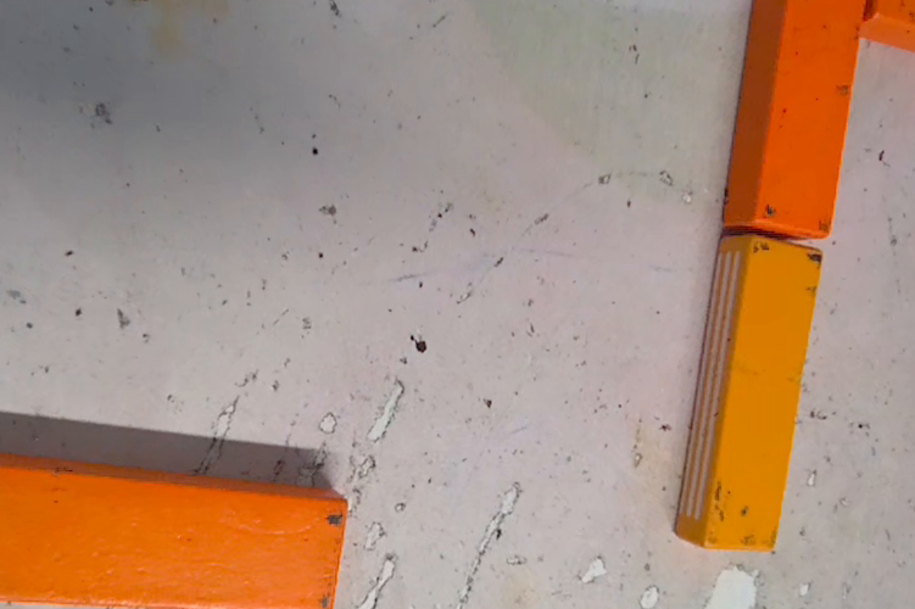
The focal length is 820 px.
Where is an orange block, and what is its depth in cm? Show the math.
Pixel: (50, 530)
Edge pixels: (133, 608), (146, 471)
Size in pixels = sqrt((146 - 133)^2 + (608 - 471)^2) = 138 px
True size ≈ 3.0 cm
Depth = focal length * true size / size in pixels = 820 * 3.0 / 138 = 17.8 cm
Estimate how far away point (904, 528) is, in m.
0.29
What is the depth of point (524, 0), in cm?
21.6
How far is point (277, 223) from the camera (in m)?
0.20
